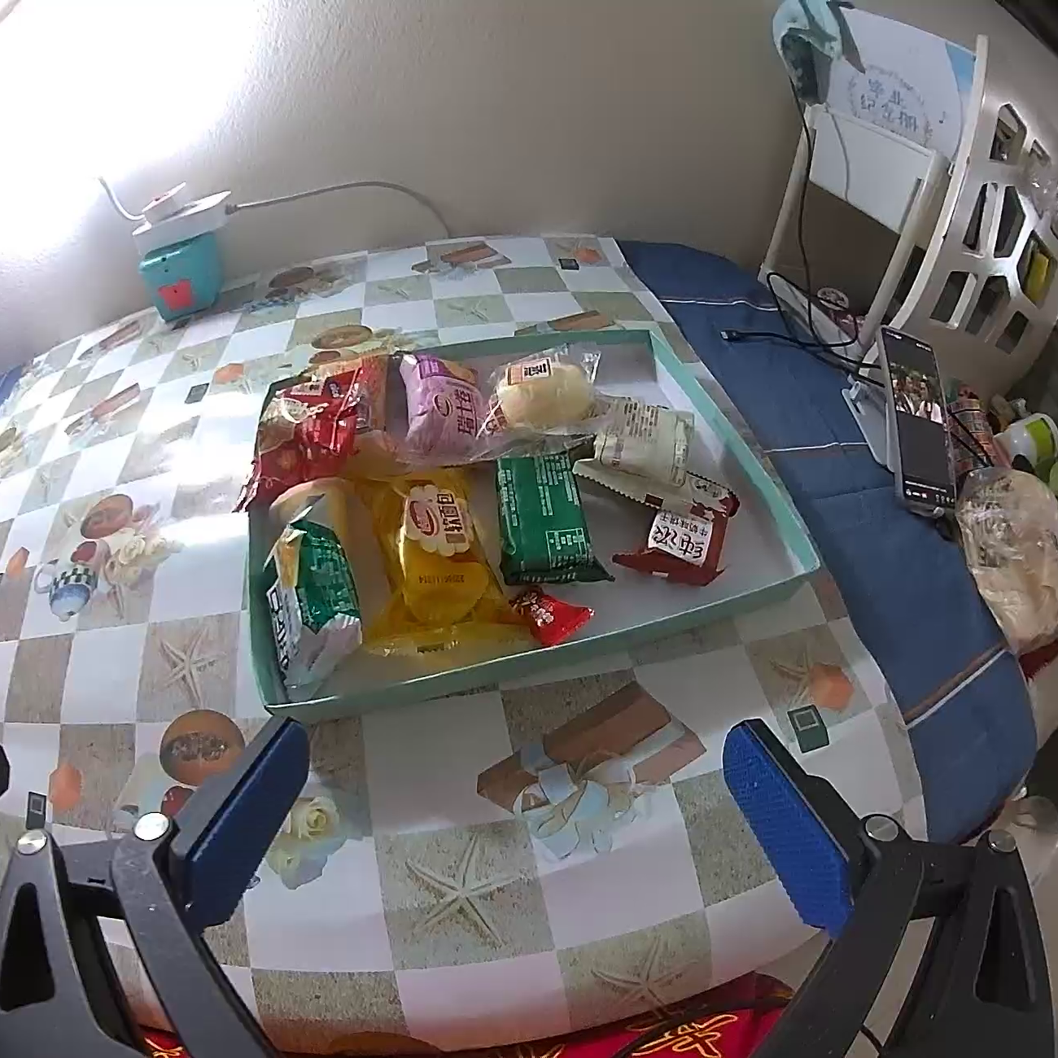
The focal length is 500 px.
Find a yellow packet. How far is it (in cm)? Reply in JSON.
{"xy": [446, 596], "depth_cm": 21.5}
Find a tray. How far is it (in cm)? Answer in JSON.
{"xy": [767, 556], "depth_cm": 27.5}
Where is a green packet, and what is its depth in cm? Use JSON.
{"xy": [541, 516], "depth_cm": 25.0}
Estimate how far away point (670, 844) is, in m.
0.187
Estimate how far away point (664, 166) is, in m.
0.444
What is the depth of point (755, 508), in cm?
28.7
